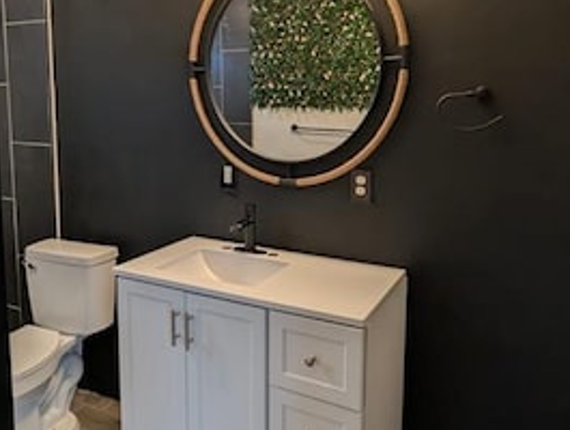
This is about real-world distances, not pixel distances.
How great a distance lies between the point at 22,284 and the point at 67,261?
1.88ft

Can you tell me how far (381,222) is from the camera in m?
1.90

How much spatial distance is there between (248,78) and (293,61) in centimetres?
20

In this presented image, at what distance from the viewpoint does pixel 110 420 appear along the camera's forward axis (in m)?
2.55

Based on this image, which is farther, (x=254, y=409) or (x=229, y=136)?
(x=229, y=136)

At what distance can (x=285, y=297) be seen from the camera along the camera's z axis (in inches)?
65.8

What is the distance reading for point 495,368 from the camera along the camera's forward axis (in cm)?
183

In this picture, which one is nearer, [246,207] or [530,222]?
[530,222]

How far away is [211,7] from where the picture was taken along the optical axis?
201 centimetres

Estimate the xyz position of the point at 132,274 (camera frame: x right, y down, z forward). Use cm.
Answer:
(-53, 19, 187)

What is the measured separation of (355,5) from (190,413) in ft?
4.91

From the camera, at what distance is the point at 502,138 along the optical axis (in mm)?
1675

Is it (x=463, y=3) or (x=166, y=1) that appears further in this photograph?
(x=166, y=1)

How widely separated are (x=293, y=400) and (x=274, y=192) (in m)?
0.76

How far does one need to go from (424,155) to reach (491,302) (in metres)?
0.52

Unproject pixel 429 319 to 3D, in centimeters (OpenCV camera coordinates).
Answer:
(49, 34, 190)

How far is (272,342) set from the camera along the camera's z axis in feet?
5.48

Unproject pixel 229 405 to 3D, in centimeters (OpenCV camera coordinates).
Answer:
(-18, 59, 179)

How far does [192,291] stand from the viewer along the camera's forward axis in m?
1.77

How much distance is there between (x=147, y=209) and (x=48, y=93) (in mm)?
777

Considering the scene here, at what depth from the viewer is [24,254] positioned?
258 centimetres
